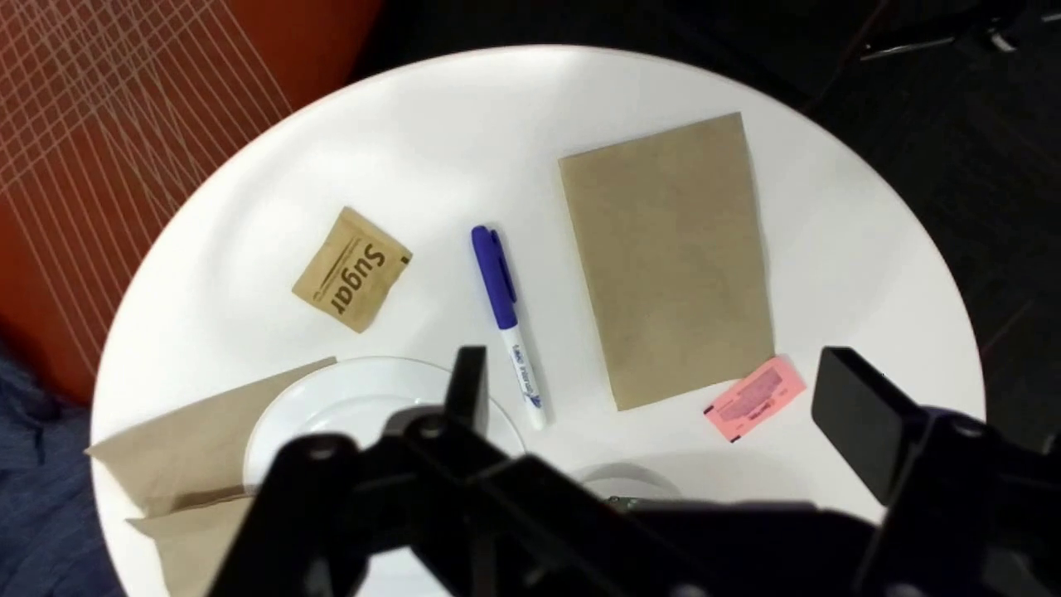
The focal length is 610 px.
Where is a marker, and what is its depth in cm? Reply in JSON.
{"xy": [484, 237], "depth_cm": 35.3}
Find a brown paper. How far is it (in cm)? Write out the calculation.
Pixel: (657, 189)
Endpoints: (648, 136), (707, 385)
Size in pixels = sqrt((707 - 648)^2 + (385 - 136)^2) = 256 px
Real size ≈ 16.2 cm
Depth = focal length * real size / size in pixels = 610 * 16.2 / 256 = 38.6 cm
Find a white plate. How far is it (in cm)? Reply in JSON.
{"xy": [348, 396], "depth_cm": 38.7}
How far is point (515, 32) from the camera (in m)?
1.05
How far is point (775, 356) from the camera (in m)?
0.39
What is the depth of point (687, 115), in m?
0.34
